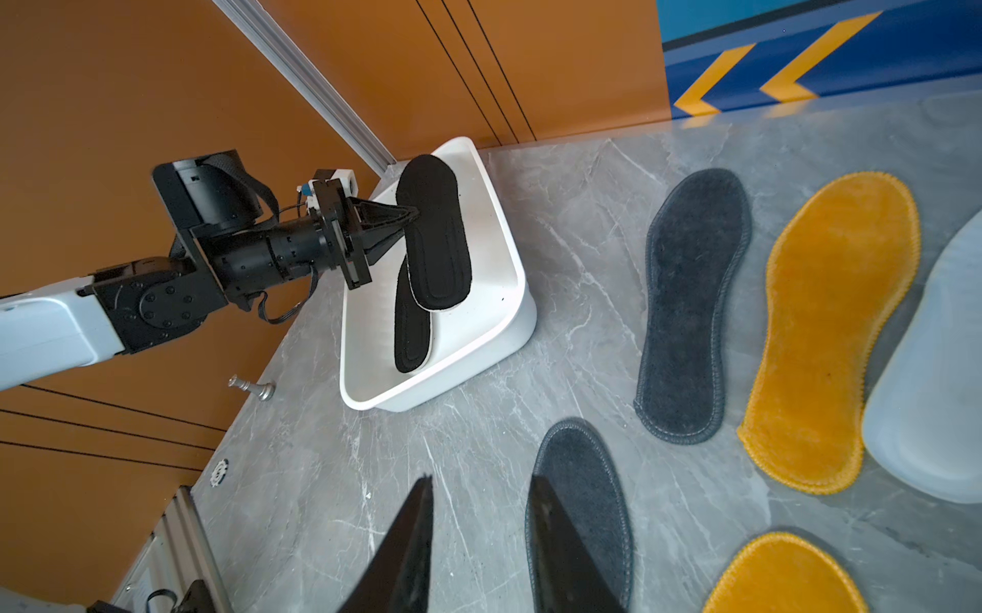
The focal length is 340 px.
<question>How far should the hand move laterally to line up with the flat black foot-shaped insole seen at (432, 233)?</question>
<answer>Probably 5.8 cm left.</answer>
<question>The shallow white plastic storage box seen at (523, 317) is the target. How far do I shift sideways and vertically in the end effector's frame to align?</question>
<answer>You'd move 4.0 cm right and 7.9 cm down.</answer>
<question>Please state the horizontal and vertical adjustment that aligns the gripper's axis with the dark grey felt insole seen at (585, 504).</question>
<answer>Move the gripper 8.4 cm right and 17.7 cm down.</answer>
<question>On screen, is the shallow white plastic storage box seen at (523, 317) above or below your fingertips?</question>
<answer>The shallow white plastic storage box seen at (523, 317) appears above the fingertips in the picture.</answer>
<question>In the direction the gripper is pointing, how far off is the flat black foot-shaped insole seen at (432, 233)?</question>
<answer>About 32.6 cm.</answer>
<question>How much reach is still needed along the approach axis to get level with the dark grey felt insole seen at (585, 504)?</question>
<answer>Still 11.9 cm.</answer>
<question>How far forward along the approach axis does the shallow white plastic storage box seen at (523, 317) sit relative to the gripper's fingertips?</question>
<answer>Around 23.5 cm to go.</answer>
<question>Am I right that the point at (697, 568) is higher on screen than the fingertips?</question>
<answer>No.</answer>
